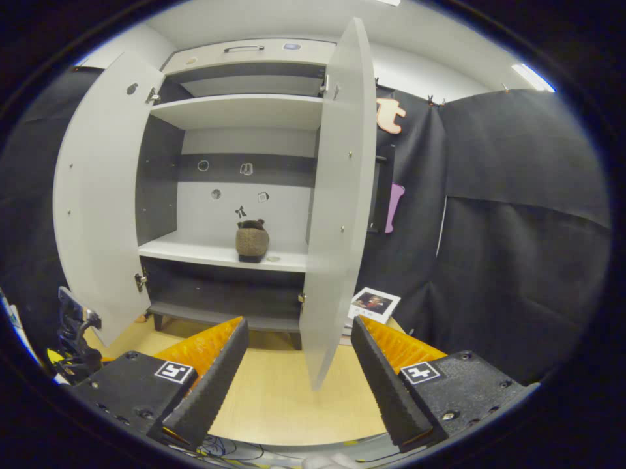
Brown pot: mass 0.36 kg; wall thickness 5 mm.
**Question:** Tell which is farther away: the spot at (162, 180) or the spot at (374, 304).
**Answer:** The spot at (374, 304).

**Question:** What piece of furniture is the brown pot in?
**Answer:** Cabinet

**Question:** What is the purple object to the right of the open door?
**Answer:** It is a purple, letter-like shape hanging against the black curtain.

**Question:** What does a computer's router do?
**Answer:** Directs data between networks

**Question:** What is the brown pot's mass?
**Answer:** 0.36 kg

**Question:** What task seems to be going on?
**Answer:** A two-fingered gripper seems to be working at an open cabinet, perhaps to handle something on its shelf.

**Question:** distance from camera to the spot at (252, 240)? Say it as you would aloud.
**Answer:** Forty-six centimetres.

